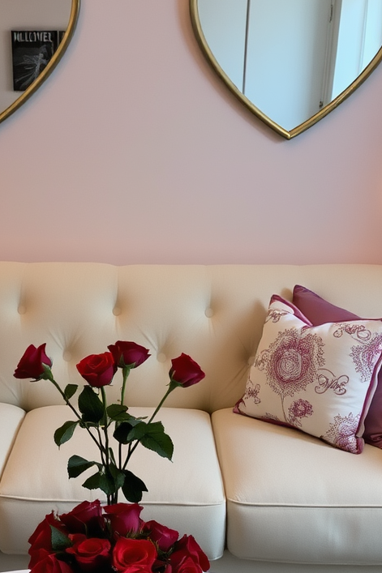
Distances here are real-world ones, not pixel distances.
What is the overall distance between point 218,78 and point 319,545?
1.54m

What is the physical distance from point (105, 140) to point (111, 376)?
5.84ft

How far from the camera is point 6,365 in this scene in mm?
2598

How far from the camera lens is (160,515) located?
6.77 ft

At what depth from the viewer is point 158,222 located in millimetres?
2927

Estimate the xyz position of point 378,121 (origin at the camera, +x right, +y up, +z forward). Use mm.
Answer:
(633, 561, 2895)

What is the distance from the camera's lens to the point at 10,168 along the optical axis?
113 inches

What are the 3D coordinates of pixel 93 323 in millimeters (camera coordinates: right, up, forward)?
(-307, -117, 2613)

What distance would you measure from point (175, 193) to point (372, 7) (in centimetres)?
89

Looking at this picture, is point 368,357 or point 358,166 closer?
point 368,357

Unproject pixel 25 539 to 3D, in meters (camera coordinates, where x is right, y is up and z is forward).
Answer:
(-0.41, -0.63, 2.07)

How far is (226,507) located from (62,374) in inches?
29.9

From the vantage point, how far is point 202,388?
104 inches

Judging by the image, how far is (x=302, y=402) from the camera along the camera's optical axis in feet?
7.73

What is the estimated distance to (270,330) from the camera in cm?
249

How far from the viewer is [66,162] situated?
2.87 metres

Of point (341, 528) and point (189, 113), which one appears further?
point (189, 113)

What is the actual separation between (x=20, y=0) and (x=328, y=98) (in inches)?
42.8

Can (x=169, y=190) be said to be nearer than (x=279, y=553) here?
No

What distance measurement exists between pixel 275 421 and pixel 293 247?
746mm

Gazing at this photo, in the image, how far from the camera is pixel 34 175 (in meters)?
2.87
